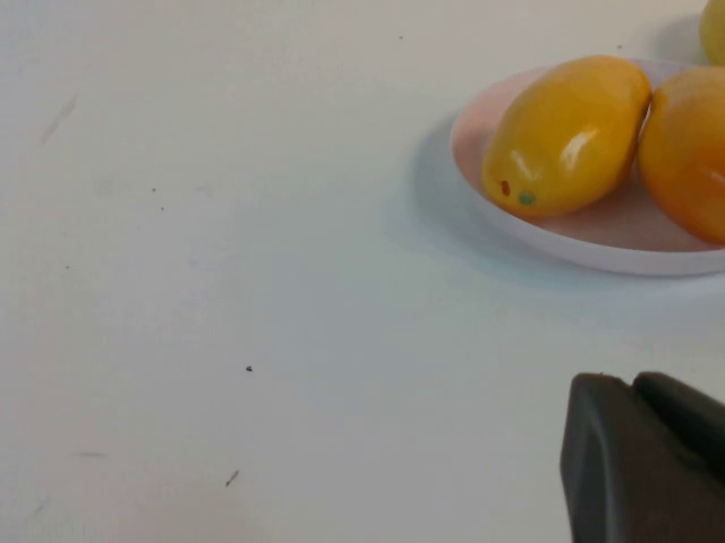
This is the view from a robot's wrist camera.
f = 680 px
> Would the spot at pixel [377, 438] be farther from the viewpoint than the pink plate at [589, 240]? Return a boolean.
False
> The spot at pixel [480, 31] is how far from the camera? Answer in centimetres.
51.0cm
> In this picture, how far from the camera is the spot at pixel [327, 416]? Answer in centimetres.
26.8cm
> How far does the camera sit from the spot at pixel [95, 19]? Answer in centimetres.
62.0cm
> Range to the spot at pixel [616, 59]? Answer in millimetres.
343mm
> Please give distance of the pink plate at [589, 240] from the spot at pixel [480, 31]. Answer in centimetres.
25.5cm
